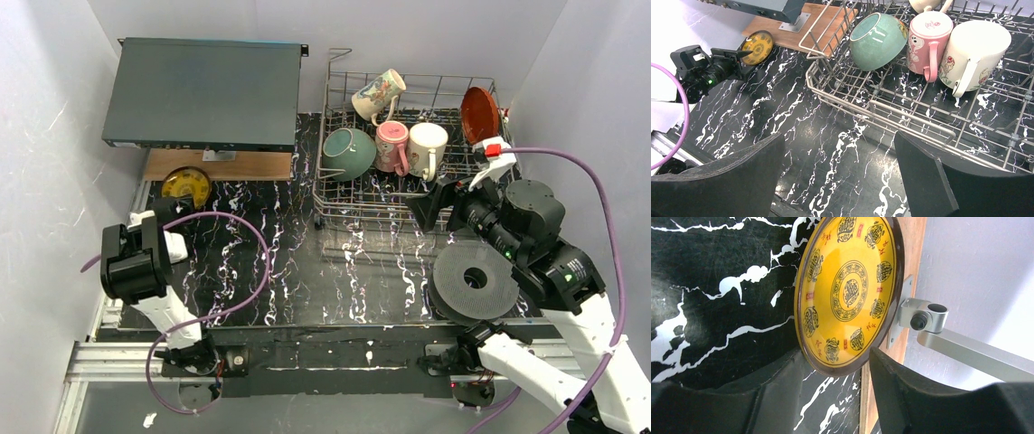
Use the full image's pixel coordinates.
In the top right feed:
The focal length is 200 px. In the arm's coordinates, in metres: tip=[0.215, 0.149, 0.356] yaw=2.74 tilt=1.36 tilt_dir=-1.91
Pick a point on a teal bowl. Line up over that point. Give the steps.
Teal bowl: at (877, 33)
Where the gripper would land: (879, 186)
Gap right in the picture ≈ 0.038 m
Gap up in the picture ≈ 0.301 m
Picture right, in the arm's axes = (cos(yaw), sin(yaw)) = (cos(2.74), sin(2.74)) = (-0.920, 0.391)
Picture up, in the arm's axes = (-sin(yaw), cos(yaw)) = (-0.391, -0.920)
Move = gap right × picture right + gap up × picture up = 0.038 × (-0.920, 0.391) + 0.301 × (-0.391, -0.920) = (-0.153, -0.262) m
New position = tip + move = (0.215, 0.149) + (-0.153, -0.262) = (0.062, -0.113) m
Length of the move = √((-0.153)² + (-0.262)²) = 0.303 m
Lined up to begin with (within 0.02 m)? 0.303 ≥ 0.02, so no
